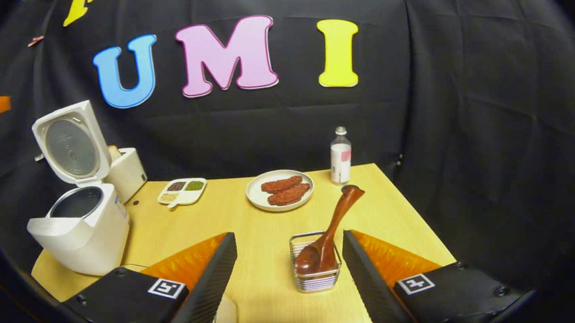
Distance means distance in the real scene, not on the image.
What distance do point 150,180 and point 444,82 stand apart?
1361 mm

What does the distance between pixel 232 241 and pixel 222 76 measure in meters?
0.72

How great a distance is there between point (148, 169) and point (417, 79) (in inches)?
50.56

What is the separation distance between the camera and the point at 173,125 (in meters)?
0.74

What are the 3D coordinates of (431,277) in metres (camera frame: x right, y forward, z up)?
(0.063, 0.065, -0.061)

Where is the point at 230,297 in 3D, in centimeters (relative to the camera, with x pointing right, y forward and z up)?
(-10.4, 31.3, -29.3)

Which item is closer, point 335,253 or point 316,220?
point 335,253

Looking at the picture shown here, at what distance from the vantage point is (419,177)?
86.5 cm

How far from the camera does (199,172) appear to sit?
0.85 meters

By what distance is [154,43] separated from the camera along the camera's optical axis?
0.57m

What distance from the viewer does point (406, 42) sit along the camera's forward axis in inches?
28.15

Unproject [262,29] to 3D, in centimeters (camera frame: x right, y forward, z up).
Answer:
(-9.3, 62.9, 53.8)

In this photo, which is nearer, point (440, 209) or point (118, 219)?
point (118, 219)

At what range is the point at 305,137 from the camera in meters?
0.84

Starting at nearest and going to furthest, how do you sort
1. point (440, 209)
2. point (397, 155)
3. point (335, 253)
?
1. point (335, 253)
2. point (440, 209)
3. point (397, 155)

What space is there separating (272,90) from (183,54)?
38.2 centimetres

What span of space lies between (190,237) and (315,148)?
607mm

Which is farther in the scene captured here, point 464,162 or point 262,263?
point 464,162

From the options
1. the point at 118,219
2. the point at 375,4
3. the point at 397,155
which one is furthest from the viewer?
the point at 397,155

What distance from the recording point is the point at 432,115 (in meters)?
0.74

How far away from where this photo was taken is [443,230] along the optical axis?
2.422ft

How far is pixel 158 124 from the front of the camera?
0.73 m

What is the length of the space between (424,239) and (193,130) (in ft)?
2.77
